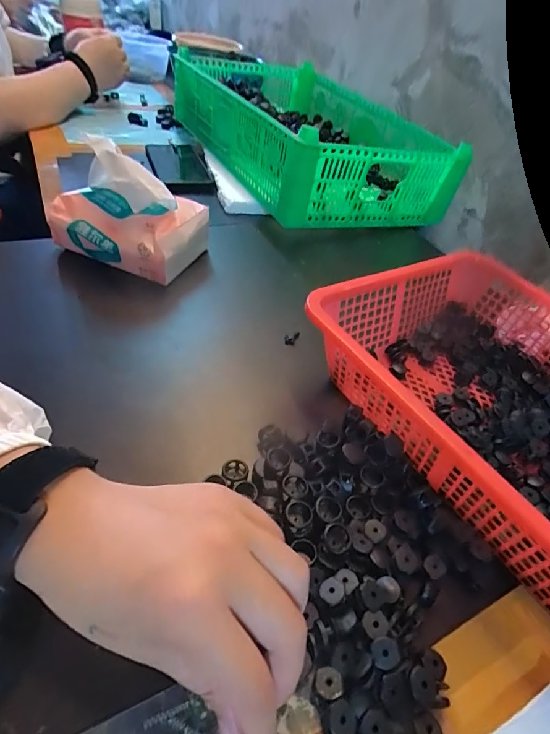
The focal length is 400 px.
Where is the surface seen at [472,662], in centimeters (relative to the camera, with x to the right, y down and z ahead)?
(10.5, 15.7, 21.5)

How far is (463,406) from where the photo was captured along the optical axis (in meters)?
0.331

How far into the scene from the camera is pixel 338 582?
216 mm

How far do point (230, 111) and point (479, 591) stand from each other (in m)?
0.669

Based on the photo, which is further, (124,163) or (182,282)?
(182,282)

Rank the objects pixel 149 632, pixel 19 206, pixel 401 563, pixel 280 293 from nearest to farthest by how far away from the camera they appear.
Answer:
pixel 149 632
pixel 401 563
pixel 280 293
pixel 19 206

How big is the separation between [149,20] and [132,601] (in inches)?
96.93

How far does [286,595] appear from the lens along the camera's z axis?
0.177 m

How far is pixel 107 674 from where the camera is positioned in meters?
0.188

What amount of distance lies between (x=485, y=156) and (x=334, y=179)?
0.263 m

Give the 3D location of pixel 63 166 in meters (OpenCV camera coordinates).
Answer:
(-0.327, -0.310, 0.626)

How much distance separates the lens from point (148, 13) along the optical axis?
1797mm

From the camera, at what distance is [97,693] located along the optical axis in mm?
184

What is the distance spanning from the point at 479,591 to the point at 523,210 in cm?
53.6

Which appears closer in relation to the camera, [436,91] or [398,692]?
[398,692]

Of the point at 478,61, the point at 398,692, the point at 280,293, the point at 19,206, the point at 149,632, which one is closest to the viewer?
the point at 149,632

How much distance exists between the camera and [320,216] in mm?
534

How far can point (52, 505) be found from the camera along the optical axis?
18.0cm

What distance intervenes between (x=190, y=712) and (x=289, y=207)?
0.484m

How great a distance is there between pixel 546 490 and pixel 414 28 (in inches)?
29.93

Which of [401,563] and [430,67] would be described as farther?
[430,67]

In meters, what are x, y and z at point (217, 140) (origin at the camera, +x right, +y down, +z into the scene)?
(-0.096, -0.381, 0.681)

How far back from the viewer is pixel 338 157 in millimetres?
479
